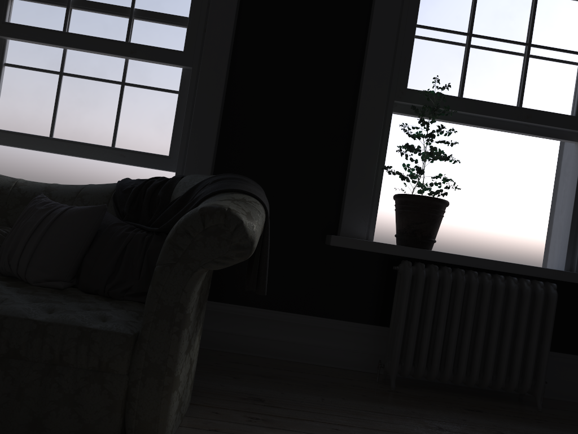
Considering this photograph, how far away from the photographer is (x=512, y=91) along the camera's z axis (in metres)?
3.53

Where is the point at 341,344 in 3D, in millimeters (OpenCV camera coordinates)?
(368, 831, 3530)

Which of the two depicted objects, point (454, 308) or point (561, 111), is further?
point (561, 111)

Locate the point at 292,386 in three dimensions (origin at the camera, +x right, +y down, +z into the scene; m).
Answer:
(0.02, 0.93, 2.91)

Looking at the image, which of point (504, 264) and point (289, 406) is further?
point (504, 264)

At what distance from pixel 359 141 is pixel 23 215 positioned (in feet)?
6.90

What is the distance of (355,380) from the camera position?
3.27 m

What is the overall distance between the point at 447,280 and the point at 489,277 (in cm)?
28

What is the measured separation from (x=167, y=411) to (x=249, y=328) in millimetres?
1663

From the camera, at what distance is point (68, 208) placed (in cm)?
251

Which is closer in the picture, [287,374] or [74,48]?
[287,374]

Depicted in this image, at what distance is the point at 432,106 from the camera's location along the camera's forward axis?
3.48m

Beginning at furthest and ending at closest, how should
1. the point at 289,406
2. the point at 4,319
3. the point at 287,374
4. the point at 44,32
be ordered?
the point at 44,32
the point at 287,374
the point at 289,406
the point at 4,319

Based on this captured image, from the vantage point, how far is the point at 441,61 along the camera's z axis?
3512 mm

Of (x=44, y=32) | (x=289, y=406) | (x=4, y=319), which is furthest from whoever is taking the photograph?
(x=44, y=32)

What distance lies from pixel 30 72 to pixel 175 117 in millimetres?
1047

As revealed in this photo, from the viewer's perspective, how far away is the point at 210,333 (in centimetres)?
348

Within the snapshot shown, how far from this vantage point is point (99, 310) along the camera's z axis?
2.04 meters

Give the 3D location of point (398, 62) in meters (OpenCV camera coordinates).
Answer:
(0.76, -1.14, 3.47)

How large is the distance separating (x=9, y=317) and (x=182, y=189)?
1.07m

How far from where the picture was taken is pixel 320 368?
135 inches

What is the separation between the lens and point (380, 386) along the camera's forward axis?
3195 mm

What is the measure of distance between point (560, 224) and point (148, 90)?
319cm
